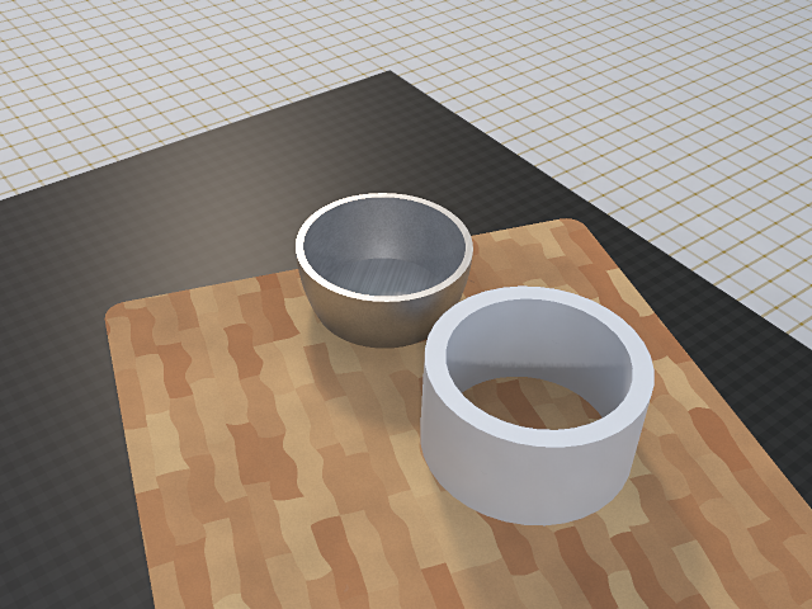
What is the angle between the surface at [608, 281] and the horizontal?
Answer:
about 0 degrees
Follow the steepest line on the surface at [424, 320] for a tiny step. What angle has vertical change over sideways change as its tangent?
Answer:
about 79 degrees
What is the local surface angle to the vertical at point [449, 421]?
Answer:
about 0 degrees
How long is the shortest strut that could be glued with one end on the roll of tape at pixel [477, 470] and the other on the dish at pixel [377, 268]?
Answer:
about 2.1 centimetres
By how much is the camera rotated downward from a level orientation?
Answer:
about 41 degrees
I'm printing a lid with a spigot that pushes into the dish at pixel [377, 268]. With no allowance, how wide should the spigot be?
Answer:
about 7.8 centimetres
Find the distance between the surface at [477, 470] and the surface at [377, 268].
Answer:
about 16.0 centimetres
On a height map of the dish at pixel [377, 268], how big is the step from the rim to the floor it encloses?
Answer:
about 3.4 centimetres
